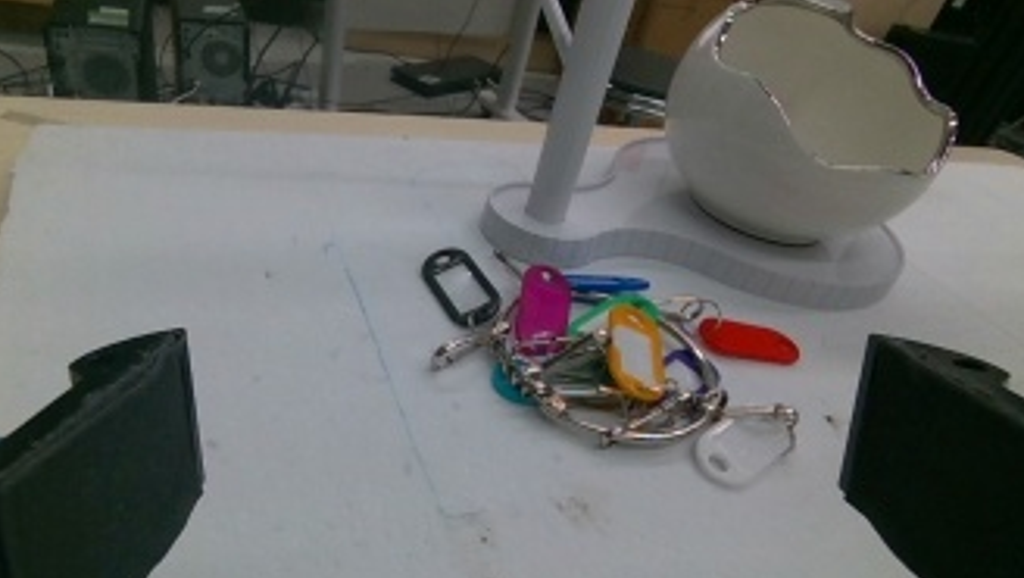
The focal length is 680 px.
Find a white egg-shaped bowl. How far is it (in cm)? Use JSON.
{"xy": [822, 123], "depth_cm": 38.9}
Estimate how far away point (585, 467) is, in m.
0.23
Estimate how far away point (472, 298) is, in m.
0.28
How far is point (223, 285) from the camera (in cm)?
26.7
